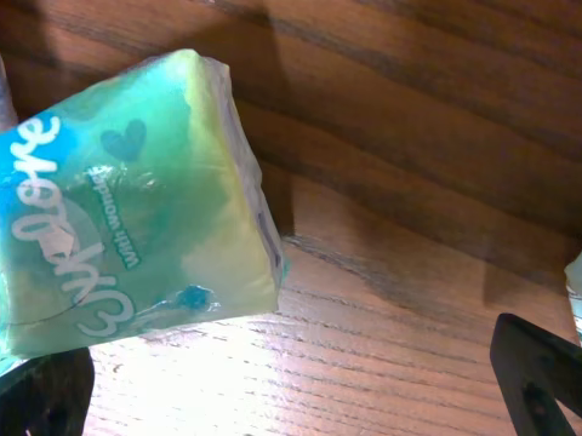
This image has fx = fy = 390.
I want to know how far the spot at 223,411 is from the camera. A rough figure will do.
12 cm
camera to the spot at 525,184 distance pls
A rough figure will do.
10 cm
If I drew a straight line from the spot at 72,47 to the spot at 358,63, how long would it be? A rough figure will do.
7 cm
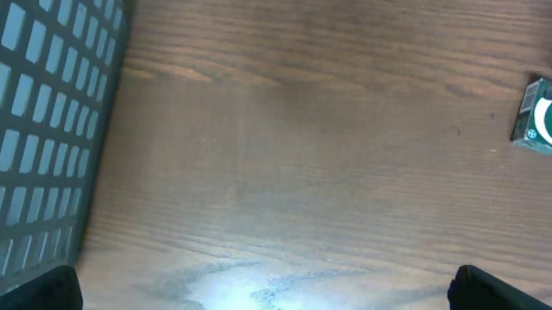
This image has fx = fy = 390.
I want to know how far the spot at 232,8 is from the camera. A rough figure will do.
42 cm
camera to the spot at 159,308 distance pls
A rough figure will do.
38 cm
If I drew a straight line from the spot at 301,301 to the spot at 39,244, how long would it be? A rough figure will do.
24 cm
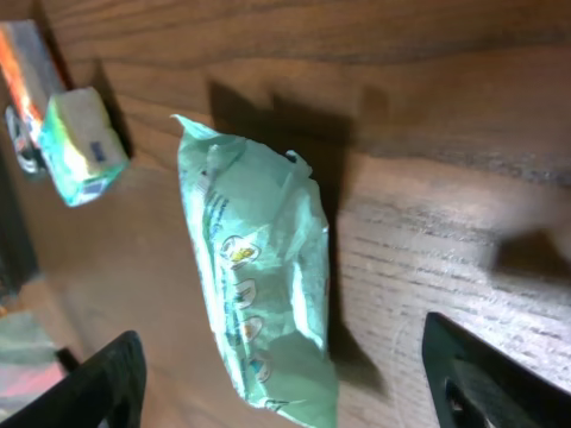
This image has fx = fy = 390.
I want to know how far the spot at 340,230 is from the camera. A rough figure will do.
13 cm
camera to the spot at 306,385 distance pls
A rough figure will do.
14 cm
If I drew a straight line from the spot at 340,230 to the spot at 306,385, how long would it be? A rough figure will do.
6 cm
